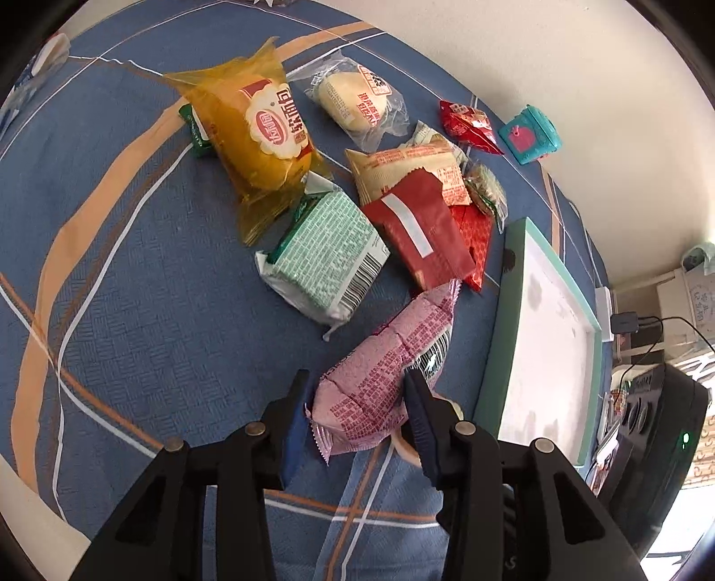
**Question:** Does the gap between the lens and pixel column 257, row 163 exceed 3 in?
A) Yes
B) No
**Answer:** A

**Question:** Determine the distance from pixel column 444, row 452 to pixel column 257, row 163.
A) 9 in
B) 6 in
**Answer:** B

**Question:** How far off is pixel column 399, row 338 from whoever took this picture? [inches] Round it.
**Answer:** 5 in

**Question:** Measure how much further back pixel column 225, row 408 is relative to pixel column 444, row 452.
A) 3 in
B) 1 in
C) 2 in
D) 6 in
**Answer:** C

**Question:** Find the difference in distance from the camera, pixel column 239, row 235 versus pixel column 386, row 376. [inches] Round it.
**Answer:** 1 in

